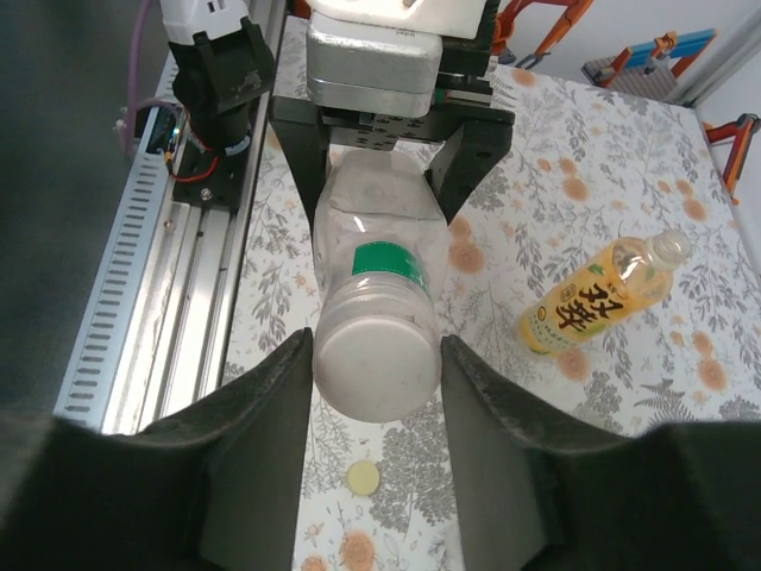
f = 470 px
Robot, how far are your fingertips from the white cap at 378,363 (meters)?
0.013 m
